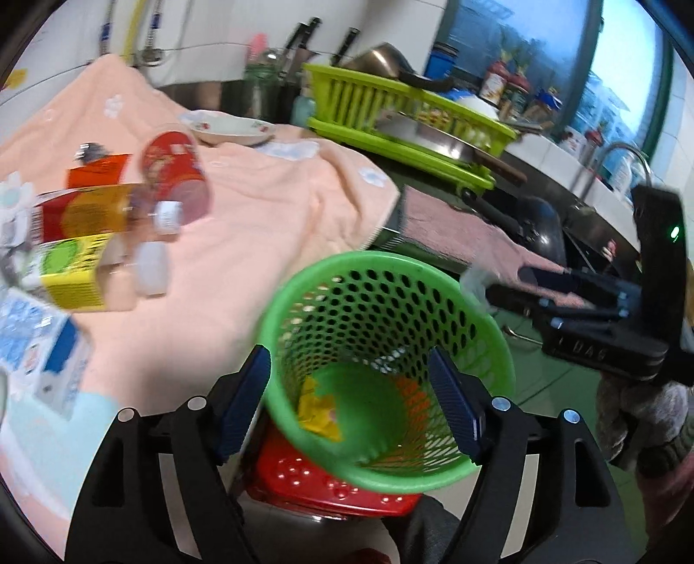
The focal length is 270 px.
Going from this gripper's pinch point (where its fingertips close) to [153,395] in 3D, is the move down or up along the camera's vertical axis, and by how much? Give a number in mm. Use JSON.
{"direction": "down", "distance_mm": 37}

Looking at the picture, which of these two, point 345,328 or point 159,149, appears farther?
point 345,328

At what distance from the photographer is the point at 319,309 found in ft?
1.106

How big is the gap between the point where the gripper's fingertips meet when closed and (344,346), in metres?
0.306

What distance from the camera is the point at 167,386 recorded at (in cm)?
13.1

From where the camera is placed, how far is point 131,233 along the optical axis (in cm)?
16.5

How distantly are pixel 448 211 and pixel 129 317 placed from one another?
43.9 centimetres

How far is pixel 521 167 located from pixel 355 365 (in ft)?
2.475

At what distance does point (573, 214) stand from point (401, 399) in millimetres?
815

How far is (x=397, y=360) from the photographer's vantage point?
42.6 centimetres

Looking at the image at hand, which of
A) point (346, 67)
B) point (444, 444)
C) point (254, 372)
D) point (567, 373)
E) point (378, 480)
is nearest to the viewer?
point (254, 372)

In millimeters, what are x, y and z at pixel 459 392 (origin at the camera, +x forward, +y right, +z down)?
(82, 38, 39)

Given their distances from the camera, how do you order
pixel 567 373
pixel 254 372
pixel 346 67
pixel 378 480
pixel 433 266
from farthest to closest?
pixel 567 373 → pixel 346 67 → pixel 433 266 → pixel 378 480 → pixel 254 372

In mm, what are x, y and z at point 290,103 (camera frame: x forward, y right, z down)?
(547, -145, -440)

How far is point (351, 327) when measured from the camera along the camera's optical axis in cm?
39.8

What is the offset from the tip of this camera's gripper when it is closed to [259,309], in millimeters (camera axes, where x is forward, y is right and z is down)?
(85, -75, -10)

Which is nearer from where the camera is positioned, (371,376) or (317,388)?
(317,388)

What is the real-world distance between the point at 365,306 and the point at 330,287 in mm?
77

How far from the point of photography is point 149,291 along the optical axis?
0.518 feet

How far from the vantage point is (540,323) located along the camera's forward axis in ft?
0.407

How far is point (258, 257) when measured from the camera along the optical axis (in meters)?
0.229

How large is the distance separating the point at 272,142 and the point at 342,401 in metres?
0.489

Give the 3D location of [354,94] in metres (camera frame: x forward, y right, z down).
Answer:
(0.399, 0.009, -0.335)

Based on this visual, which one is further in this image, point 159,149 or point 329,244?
point 329,244

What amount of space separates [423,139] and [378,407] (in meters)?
0.477

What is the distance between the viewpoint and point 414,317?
1.226 ft

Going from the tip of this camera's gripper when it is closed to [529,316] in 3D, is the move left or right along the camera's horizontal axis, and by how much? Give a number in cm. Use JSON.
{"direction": "right", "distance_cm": 11.2}
